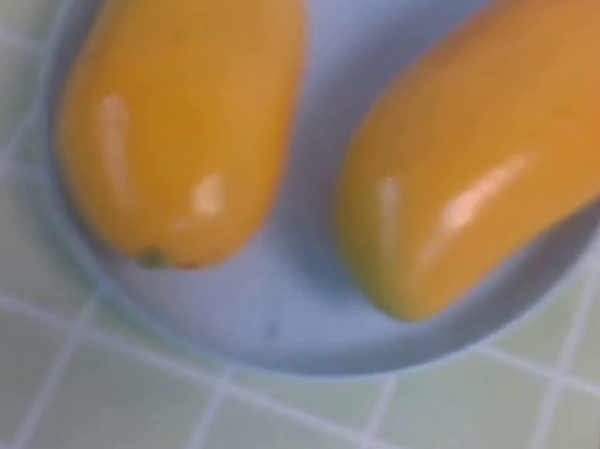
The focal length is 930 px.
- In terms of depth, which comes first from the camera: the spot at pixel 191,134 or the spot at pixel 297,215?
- the spot at pixel 191,134
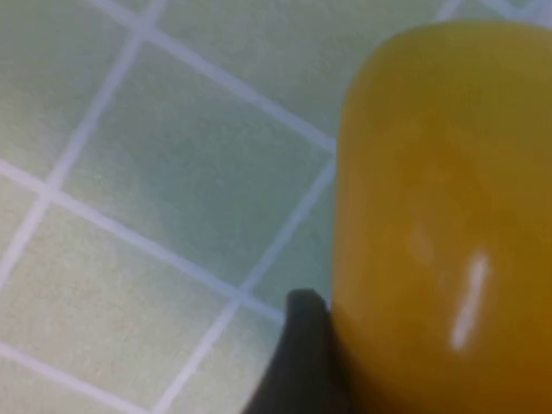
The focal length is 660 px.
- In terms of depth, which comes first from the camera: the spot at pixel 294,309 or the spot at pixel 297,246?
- the spot at pixel 294,309
